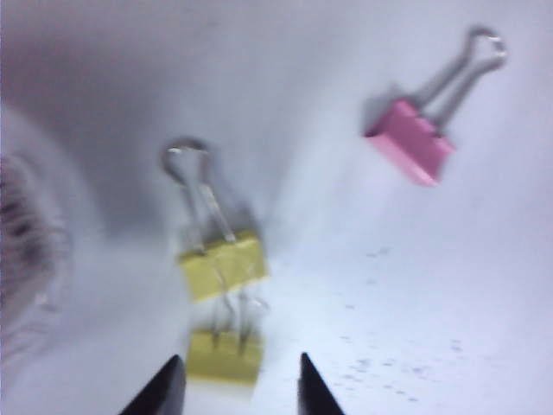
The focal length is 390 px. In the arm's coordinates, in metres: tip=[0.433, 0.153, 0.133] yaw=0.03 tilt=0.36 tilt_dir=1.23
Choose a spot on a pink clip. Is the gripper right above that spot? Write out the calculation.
Pink clip: at (410, 142)
Spot straight below the gripper: (241, 286)
Gap right in the image ≈ 0.053 m
Gap up in the image ≈ 0.050 m
Image right, in the arm's axes = (cos(yaw), sin(yaw)) = (cos(0.03), sin(0.03)) = (1.000, 0.030)
Image up, in the arm's axes = (-sin(yaw), cos(yaw)) = (-0.030, 1.000)
Move = gap right * image right + gap up * image up = 0.053 * (1.000, 0.030) + 0.050 * (-0.030, 1.000) = (0.051, 0.052) m
New position = tip + move = (0.433, 0.153) + (0.051, 0.052) = (0.484, 0.205) m
Length of the move = sqrt(0.051^2 + 0.052^2) = 0.073 m
Lined up (within 0.02 m)? 0.073 >= 0.02, so no
